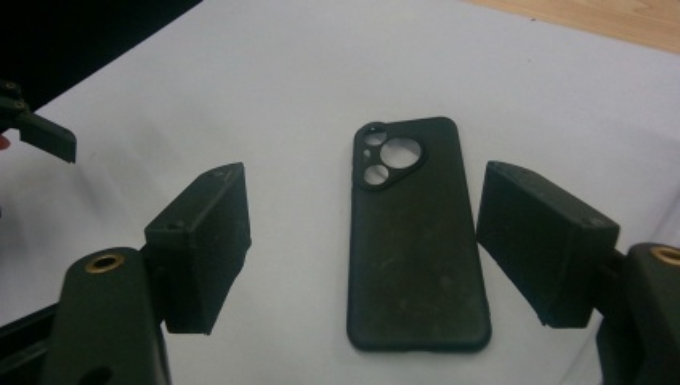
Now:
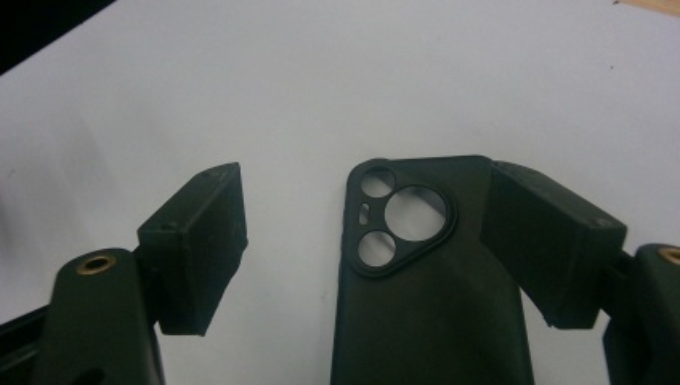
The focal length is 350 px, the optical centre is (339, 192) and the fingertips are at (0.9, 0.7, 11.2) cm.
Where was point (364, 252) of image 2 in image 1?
[368, 177]
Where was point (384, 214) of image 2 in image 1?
[379, 154]
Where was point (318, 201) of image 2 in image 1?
[333, 154]
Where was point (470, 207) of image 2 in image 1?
[437, 150]
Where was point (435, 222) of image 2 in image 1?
[412, 157]
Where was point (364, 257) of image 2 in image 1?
[368, 179]
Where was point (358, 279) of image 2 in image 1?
[364, 193]
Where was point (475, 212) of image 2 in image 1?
[441, 154]
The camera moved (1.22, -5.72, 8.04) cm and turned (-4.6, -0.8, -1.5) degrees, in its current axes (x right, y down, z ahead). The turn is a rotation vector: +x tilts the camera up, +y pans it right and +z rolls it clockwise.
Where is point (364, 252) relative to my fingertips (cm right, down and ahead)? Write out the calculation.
Same point in image 1: (368, 177)
Lens distortion: small
Without the rotation = (368, 177) rotated by (4.6, 0.8, 1.5) degrees = (374, 149)
Parallax in y = 149 - 252 = -103 px
Pixels from centre = 149 - 192 = -43 px
Depth = (focal length × move down - pixels from centre × move ahead) / parallax = (350 × (-5.72) - (-43) × 8.04) / (-103) = (-2002 - (-345.72)) / (-103) = -1656.28 / (-103) = 16.1 cm
Right of the camera = (x - centre x) × depth / focal length = (364 - 339) × 16.1 / 350 = 1.2 cm
Down from the camera = (y - centre y) × depth / focal length = (252 - 192) × 16.1 / 350 = 2.8 cm
Offset = (right, down, depth) - fingertips = (1.2, 2.8, 16.1) - (0.9, 0.7, 11.2) = (0.3, 2.1, 4.9) cm
Is that point where the fingertips would close? no
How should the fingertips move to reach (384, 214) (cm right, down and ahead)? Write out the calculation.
Same point in image 1: (379, 154)
Lens distortion: small
Without the rotation = (379, 154) rotated by (4.6, 0.8, 1.5) degrees = (386, 126)
Parallax in y = 126 - 214 = -88 px
Pixels from centre = 126 - 192 = -66 px
Depth = (focal length × move down - pixels from centre × move ahead) / parallax = (350 × (-5.72) - (-66) × 8.04) / (-88) = (-2002 - (-530.64)) / (-88) = -1471.36 / (-88) = 16.7 cm
Right of the camera = (x - centre x) × depth / focal length = (384 - 339) × 16.7 / 350 = 2.1 cm
Down from the camera = (y - centre y) × depth / focal length = (214 - 192) × 16.7 / 350 = 1.0 cm
Offset = (right, down, depth) - fingertips = (2.1, 1.0, 16.7) - (0.9, 0.7, 11.2) = (1.2, 0.3, 5.5) cm
Is that point where the fingertips would close? no
